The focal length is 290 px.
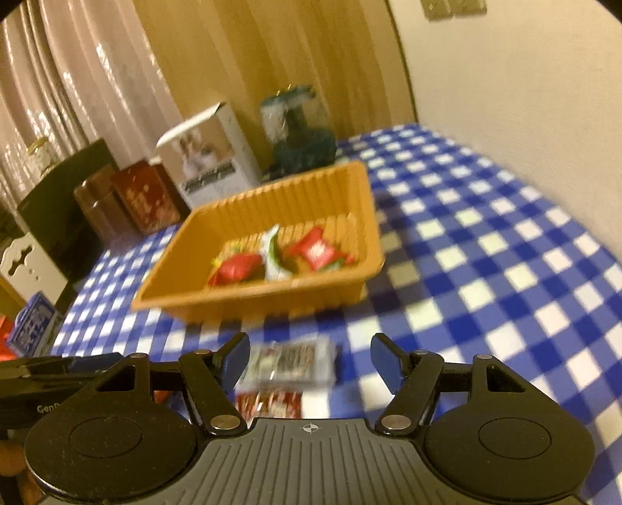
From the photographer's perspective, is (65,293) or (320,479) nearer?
(320,479)

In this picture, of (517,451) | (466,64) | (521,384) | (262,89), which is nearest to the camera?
(517,451)

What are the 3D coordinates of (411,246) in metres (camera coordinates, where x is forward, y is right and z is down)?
(0.311, 0.112, -0.025)

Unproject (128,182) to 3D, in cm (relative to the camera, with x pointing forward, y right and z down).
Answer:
(49.8, -37.7, -17.9)

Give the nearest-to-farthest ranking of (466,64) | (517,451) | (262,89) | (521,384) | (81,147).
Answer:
(517,451), (521,384), (466,64), (262,89), (81,147)

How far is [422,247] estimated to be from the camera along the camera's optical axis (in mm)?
304

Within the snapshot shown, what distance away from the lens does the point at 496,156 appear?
0.374m

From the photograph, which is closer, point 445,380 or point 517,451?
point 517,451

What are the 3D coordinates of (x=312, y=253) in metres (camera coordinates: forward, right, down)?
(0.314, 0.002, -0.017)

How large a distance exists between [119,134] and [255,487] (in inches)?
68.51

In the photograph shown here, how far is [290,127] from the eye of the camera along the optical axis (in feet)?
1.558

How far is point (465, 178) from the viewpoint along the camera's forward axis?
1.230 feet

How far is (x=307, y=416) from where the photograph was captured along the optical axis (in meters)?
0.206

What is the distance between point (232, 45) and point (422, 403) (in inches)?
25.65

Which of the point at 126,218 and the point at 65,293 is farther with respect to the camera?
the point at 65,293

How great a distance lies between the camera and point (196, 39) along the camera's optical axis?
1.389 ft

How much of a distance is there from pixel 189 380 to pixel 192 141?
0.481m

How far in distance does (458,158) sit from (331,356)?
0.402 meters

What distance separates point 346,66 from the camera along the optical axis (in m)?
0.512

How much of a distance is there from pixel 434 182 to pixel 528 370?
30.6cm

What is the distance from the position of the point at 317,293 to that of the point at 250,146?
0.472 m

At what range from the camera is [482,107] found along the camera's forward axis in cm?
35.1

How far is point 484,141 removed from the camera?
0.390 meters
